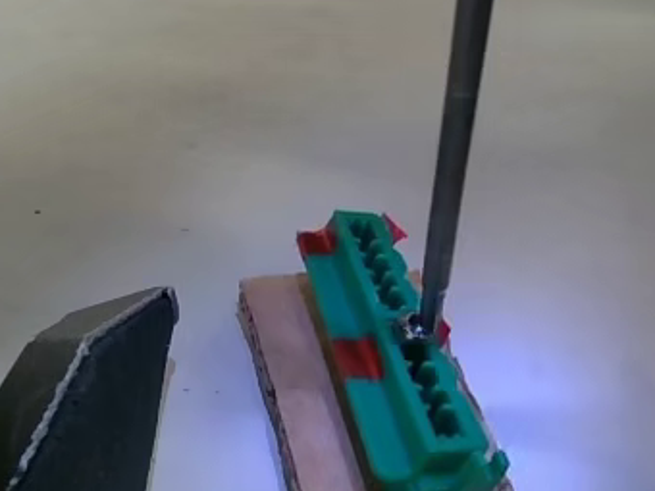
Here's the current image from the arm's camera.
How far from the camera would you say pixel <193, 226> is?
=> roughly 14.0 centimetres
Which is further off, pixel <222, 357> or pixel <270, 118>?
=> pixel <270, 118>
depth of pixel <438, 416>
=> roughly 9.3 centimetres
For pixel <336, 164> and pixel <582, 337>, which is farther from the camera?
=> pixel <336, 164>
Looking at this photo, what's the depth of pixel <284, 480>?
=> roughly 10.1 centimetres
Please estimate how far pixel <284, 480> lies from pixel <222, 357>.
=> roughly 2.4 centimetres
